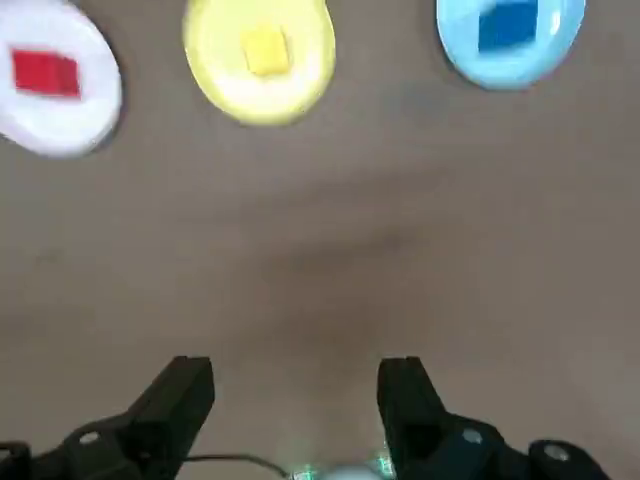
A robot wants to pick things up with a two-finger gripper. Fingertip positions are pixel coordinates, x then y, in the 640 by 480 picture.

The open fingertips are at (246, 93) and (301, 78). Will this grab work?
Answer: No

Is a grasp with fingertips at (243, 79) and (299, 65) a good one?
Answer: Yes

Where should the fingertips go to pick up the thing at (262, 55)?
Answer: [[239, 59], [296, 50]]

